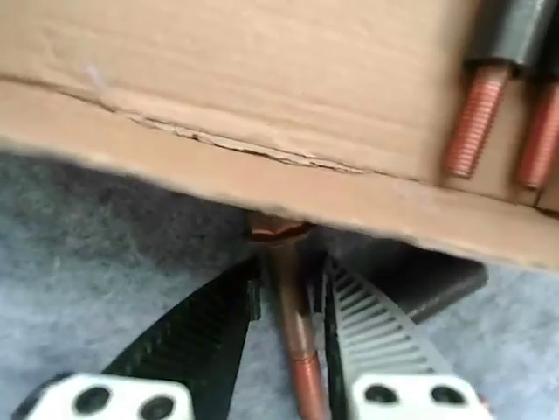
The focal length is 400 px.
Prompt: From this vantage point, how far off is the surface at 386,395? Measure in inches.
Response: 2.8 in

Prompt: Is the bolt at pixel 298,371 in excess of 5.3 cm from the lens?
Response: yes

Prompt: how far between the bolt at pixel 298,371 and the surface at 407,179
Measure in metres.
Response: 0.064 m

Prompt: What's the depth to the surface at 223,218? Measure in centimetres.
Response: 10.5 cm

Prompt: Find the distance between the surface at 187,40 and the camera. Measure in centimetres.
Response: 9.8 cm

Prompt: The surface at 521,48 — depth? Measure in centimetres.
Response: 9.5 cm

